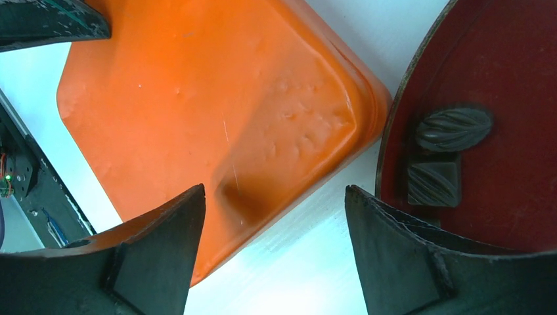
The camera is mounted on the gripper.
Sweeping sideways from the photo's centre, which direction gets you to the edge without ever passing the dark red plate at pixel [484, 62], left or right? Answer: Left.
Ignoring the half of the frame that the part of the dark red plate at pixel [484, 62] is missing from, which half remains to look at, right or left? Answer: Right.
